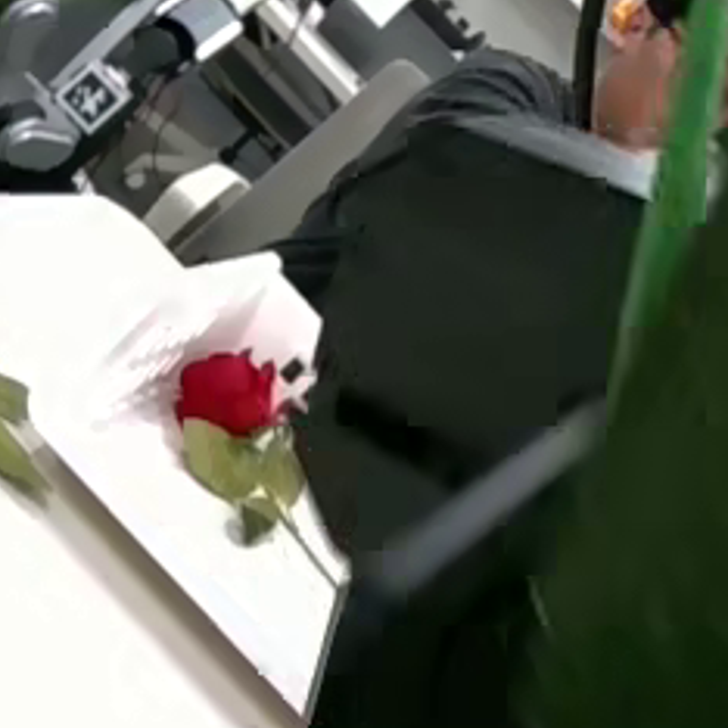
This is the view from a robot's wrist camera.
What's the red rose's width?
65 millimetres
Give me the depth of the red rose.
853 millimetres
